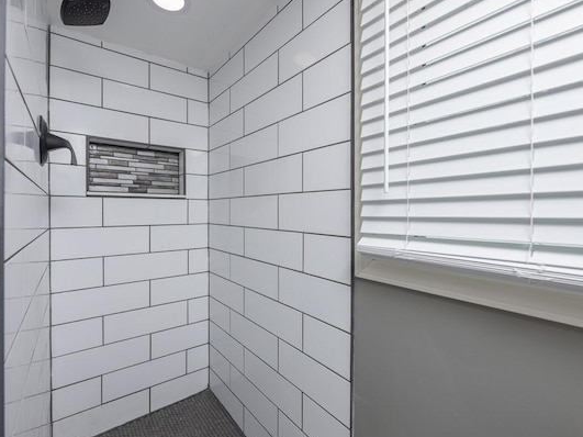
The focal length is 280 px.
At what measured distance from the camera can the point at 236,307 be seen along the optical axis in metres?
1.32

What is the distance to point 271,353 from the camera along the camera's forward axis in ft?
3.65

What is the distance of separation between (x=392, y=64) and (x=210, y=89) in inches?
45.5

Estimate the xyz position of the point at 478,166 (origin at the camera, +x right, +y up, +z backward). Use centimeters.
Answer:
(35, 10, -56)

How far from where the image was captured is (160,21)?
3.67ft

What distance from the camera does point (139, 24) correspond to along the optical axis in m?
1.13

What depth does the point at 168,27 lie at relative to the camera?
1.16 meters

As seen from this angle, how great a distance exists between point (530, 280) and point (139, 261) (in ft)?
4.64

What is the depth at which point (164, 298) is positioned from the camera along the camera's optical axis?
1.41m

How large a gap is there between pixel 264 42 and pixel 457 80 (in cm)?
83

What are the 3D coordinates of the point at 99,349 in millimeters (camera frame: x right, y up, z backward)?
(-868, -590, -1232)

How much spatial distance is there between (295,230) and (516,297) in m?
0.60

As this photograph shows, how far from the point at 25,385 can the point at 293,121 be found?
95 centimetres

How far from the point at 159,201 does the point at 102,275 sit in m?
0.42

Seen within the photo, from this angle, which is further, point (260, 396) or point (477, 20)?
point (260, 396)

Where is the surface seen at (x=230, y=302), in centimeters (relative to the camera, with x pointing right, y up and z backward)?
(-31, -41, -137)

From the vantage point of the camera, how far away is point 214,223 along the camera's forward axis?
1.49 m

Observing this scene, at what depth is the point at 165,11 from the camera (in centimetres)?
106

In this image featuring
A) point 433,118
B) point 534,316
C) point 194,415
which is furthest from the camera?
point 194,415

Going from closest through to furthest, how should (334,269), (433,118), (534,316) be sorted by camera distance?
1. (534,316)
2. (433,118)
3. (334,269)

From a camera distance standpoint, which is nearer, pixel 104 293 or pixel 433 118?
pixel 433 118

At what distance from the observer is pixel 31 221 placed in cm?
58
